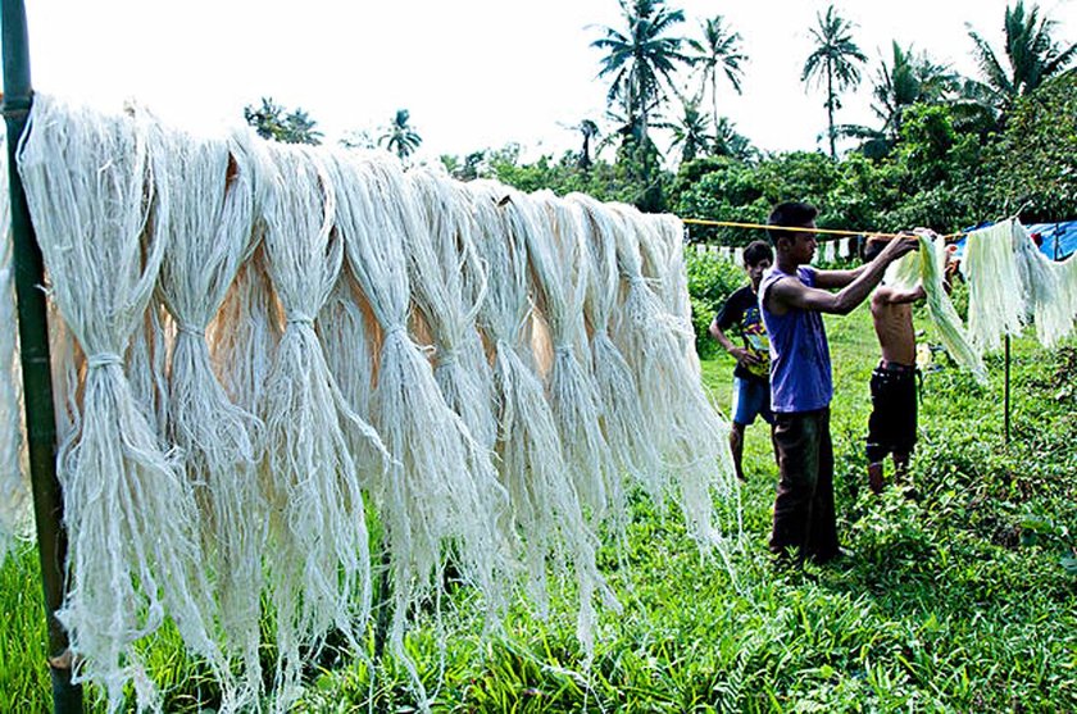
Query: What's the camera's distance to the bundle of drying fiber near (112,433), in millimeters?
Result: 2492
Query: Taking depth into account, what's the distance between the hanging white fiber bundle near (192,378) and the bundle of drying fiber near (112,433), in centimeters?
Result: 21.6
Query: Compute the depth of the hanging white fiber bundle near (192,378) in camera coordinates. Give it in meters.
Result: 2.582
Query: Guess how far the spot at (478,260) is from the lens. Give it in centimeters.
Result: 295.0
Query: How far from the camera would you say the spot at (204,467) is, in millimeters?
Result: 2608
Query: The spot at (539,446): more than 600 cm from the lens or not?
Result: No
